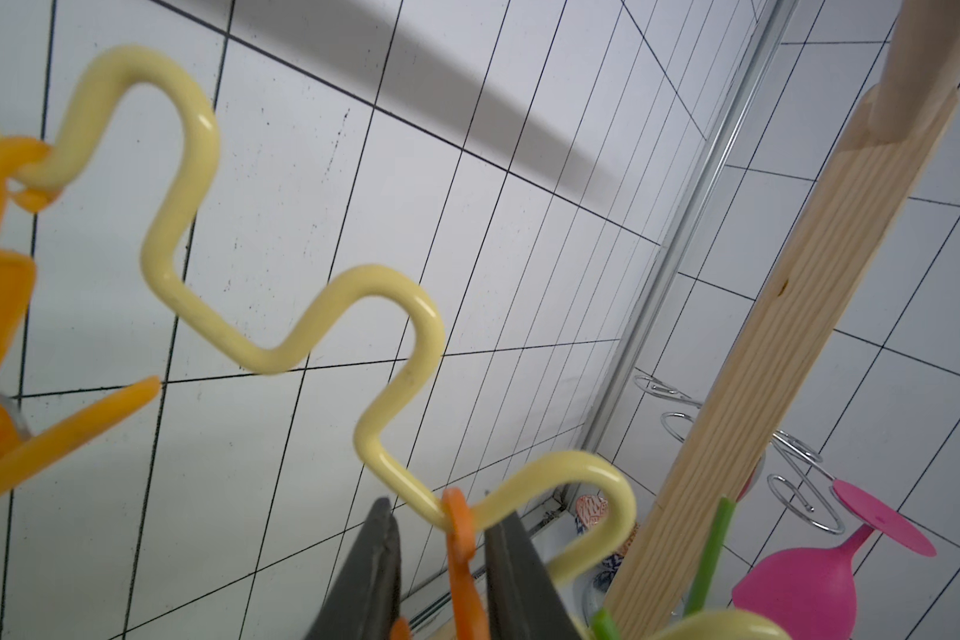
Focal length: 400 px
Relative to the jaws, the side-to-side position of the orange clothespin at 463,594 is 0.006 m right.
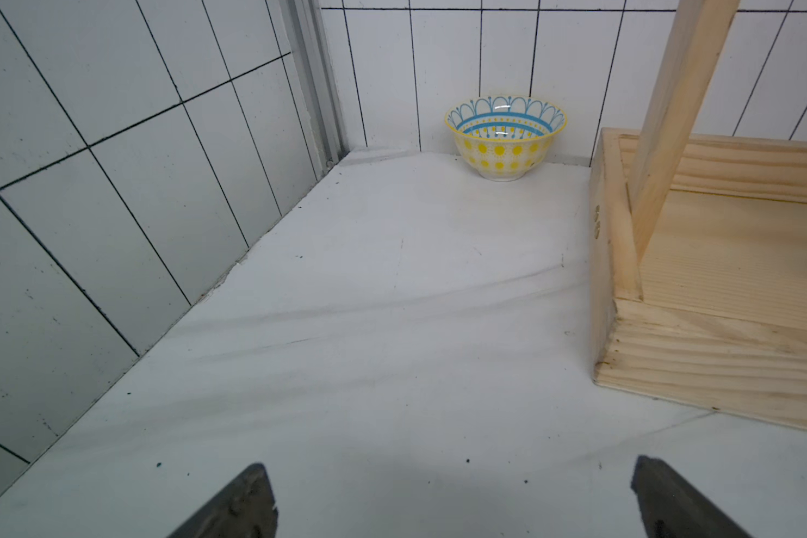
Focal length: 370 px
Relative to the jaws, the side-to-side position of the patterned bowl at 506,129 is 0.065 m right.
